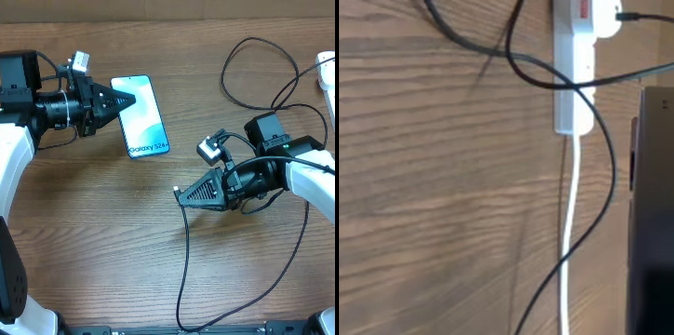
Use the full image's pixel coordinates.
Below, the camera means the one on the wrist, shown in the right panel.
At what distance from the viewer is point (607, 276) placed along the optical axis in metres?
0.775

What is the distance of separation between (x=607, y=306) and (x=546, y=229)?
27.2 centimetres

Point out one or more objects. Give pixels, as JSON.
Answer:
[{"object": "phone", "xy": [668, 229]}]

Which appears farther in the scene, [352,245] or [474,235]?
[474,235]

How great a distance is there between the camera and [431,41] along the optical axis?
0.396 metres

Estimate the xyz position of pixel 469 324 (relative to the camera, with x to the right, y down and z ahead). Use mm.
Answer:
(-30, 132, 458)

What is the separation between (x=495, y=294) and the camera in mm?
493

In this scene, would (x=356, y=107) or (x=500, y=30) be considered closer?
(x=356, y=107)

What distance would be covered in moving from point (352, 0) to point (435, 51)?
75 millimetres

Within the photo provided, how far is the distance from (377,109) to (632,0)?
0.540 metres

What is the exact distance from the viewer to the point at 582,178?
25.87 inches

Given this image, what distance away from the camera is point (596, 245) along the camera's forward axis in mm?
721

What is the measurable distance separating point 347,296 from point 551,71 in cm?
29.8

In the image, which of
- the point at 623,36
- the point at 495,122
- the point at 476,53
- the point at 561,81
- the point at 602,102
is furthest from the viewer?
the point at 623,36

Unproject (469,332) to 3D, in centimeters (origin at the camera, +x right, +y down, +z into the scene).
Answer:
(-3.0, 13.9, 45.9)

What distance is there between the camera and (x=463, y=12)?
42.4cm

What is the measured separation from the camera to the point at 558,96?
569 millimetres

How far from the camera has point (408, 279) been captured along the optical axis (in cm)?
38.9
